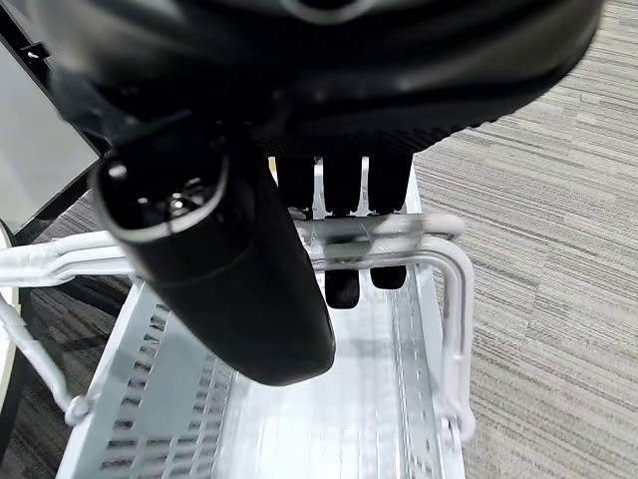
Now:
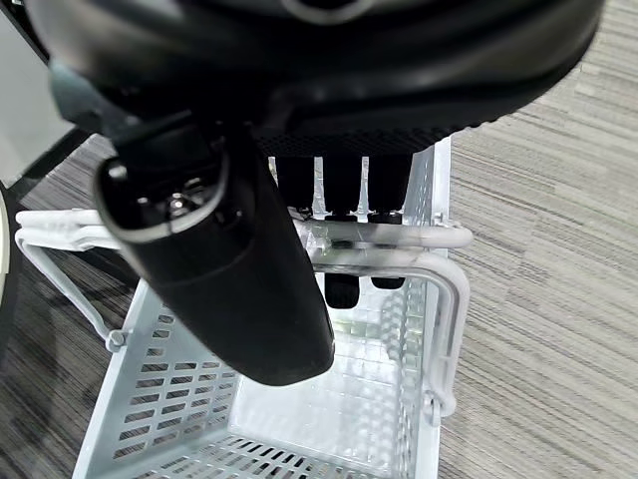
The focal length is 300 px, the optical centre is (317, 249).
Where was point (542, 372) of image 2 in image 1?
[572, 413]
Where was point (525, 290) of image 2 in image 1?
[546, 324]
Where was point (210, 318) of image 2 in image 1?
on the gripper
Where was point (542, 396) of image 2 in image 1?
[574, 440]
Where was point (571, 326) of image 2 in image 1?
[597, 362]
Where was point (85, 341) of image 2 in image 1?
hidden
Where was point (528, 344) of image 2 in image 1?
[554, 383]
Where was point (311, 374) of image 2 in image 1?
on the gripper
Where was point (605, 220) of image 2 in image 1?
[620, 248]
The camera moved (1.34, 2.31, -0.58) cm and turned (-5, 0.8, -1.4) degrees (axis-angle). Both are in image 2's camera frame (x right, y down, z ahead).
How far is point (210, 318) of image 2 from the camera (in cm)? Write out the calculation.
Same point in image 1: it moves with the camera, so can't triangulate
Estimated depth ≈ 6.5 cm
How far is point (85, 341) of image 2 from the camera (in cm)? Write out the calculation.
Same point in image 1: hidden, so can't triangulate
Estimated depth ≈ 69.9 cm
